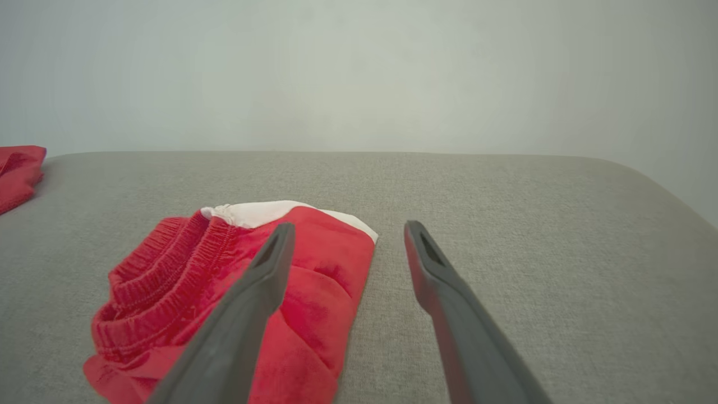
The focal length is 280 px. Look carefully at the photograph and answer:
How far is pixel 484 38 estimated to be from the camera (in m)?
0.428

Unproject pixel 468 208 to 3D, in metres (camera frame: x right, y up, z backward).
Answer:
(0.112, 0.015, -0.278)

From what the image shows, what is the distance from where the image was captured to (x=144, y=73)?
20.82 inches

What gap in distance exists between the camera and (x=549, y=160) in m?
0.380

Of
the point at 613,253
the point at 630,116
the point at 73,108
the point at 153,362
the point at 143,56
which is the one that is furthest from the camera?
the point at 73,108

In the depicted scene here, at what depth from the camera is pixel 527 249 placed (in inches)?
9.17

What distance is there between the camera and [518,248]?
0.765 ft

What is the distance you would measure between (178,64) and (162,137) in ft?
0.584

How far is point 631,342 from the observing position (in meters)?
0.170

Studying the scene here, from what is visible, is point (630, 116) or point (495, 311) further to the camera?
point (630, 116)

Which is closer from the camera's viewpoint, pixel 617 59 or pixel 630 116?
pixel 617 59

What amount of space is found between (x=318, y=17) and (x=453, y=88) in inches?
10.17

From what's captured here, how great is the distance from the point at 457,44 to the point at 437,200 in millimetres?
317

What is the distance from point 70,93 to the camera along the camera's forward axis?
572 millimetres

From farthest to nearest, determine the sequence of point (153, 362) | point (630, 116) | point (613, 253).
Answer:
point (630, 116) > point (613, 253) > point (153, 362)

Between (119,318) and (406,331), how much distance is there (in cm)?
17.4

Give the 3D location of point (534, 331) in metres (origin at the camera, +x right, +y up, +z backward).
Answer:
(0.118, -0.073, -0.179)

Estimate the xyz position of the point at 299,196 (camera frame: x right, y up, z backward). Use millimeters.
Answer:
(-65, 30, -303)

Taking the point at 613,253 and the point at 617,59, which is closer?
the point at 613,253

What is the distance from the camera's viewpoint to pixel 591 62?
0.425 meters

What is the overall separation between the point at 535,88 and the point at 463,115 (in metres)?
0.123

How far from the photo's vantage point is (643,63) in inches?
16.26

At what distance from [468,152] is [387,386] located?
19.40 inches
